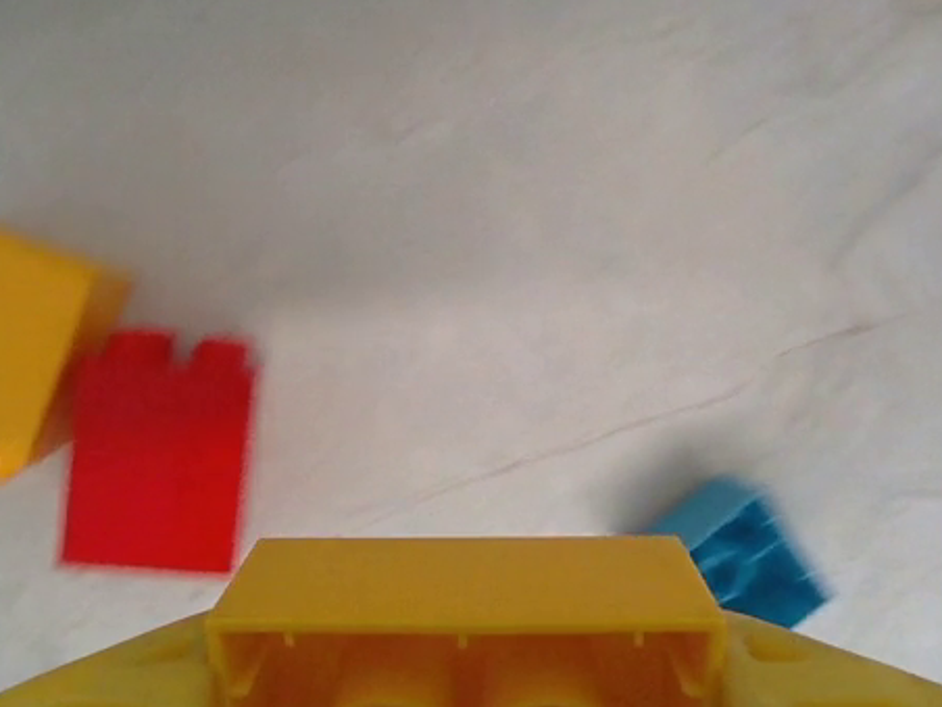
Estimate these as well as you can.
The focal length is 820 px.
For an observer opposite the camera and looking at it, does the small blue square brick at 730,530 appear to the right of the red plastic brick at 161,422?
no
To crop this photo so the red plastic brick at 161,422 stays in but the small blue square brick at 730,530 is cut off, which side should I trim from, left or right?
right
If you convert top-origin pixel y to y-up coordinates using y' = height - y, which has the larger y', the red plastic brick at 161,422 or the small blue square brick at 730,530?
the red plastic brick
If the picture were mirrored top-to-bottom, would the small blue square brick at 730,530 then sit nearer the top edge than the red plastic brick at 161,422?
yes
